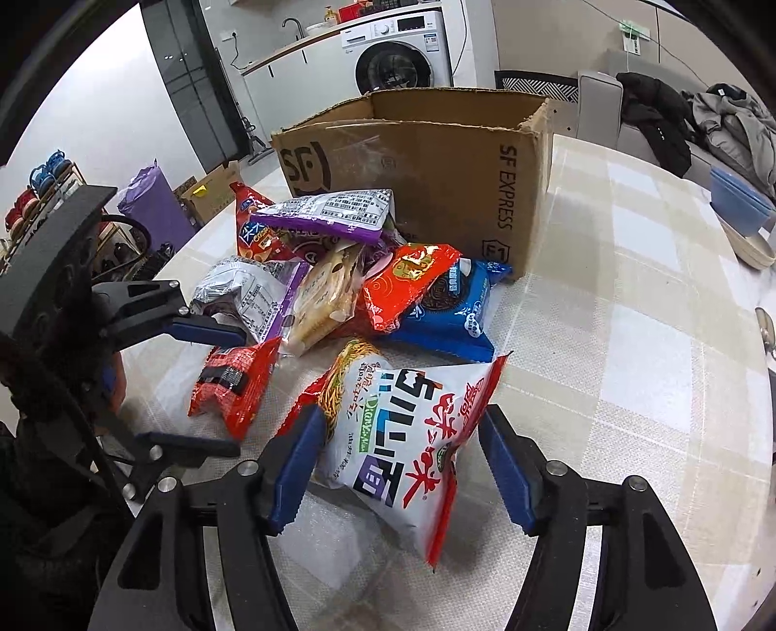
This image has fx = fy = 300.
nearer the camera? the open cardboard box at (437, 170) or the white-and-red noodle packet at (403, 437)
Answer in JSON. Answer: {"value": "white-and-red noodle packet"}
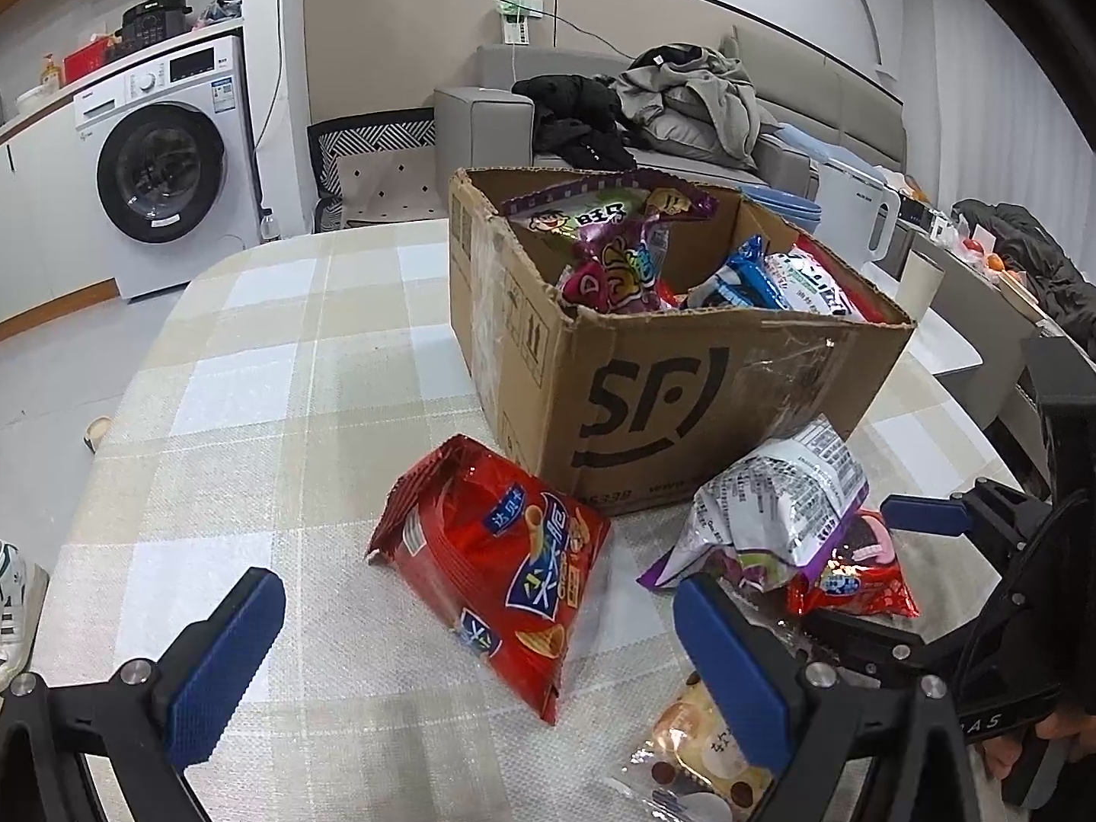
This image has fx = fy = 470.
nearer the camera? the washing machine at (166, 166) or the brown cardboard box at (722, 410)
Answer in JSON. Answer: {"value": "brown cardboard box"}
